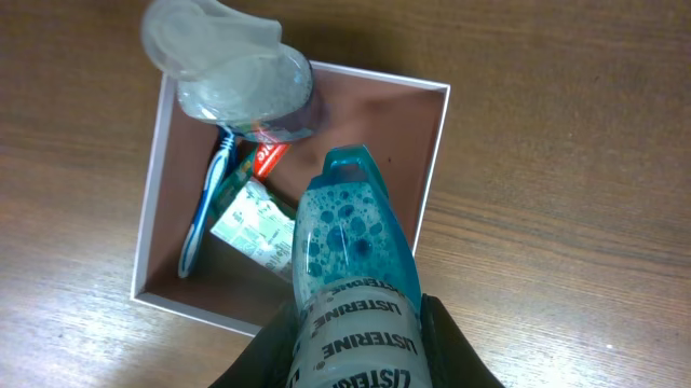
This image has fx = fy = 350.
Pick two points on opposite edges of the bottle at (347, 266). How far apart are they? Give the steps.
Actual span ≈ 3.4 cm
Edge pixels: (293, 266), (415, 266)
Span in the image = 415 − 293 = 122 px
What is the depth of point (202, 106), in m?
0.197
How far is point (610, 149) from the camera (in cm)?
28.7
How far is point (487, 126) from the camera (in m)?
0.300
